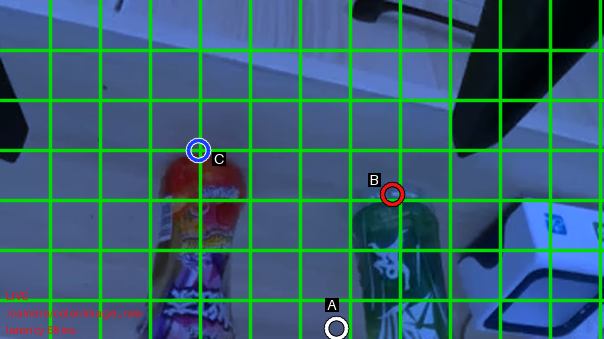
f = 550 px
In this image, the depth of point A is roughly 0.644 metres.
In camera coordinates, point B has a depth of 0.428 metres.
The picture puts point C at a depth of 0.402 metres.
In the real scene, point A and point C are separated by 0.329 metres, point to point.
